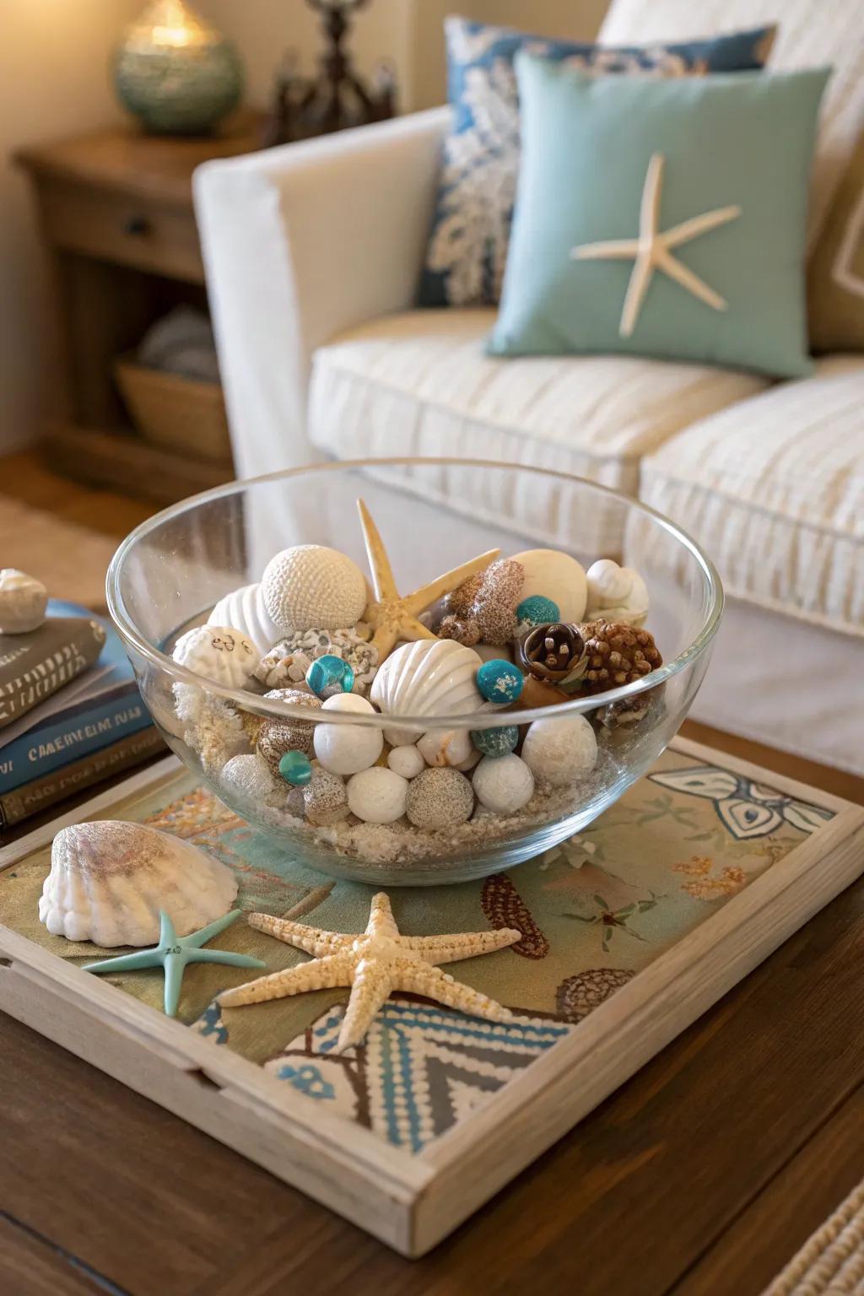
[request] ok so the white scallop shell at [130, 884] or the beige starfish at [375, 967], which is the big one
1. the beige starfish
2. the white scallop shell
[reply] 1
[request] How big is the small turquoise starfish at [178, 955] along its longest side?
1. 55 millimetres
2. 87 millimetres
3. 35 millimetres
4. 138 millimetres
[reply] 2
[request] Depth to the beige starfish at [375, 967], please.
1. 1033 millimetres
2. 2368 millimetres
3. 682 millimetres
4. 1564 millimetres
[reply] 1
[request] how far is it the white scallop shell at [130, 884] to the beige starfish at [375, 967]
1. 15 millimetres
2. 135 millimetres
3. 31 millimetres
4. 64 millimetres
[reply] 2
